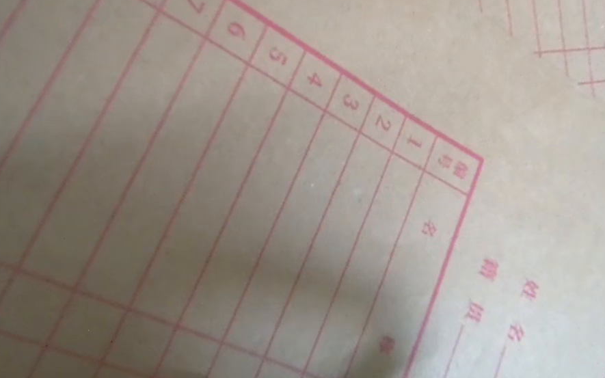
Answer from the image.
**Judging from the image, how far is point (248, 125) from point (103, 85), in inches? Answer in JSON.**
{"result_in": 1}

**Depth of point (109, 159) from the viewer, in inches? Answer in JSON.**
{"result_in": 4}

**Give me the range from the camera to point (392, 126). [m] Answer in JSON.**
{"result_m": 0.11}

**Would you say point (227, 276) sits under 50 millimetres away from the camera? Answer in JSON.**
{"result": false}

